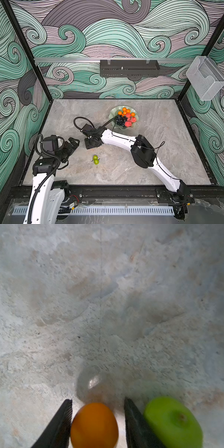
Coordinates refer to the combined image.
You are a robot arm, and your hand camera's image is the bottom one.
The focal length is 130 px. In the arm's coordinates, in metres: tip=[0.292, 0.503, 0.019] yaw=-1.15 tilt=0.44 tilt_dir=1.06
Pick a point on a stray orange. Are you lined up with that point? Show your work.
Stray orange: at (93, 425)
Going straight down, the gripper lands at: (95, 406)
Offset right in the image ≈ 0.002 m
Offset up in the image ≈ -0.003 m
Image right, in the arm's axes = (cos(yaw), sin(yaw)) = (cos(-1.15), sin(-1.15)) = (0.408, -0.913)
Image up, in the arm's axes = (-sin(yaw), cos(yaw)) = (0.913, 0.408)
Move = offset right × image right + offset up × image up = 0.002 × (0.408, -0.913) + (-0.003) × (0.913, 0.408) = (-0.002, -0.003) m
Target = tip + move = (0.292, 0.503) + (-0.002, -0.003) = (0.290, 0.500) m
Distance to move = √((-0.002)² + (-0.003)²) = 0.004 m
Lined up (within 0.02 m)? 0.004 < 0.02, so yes
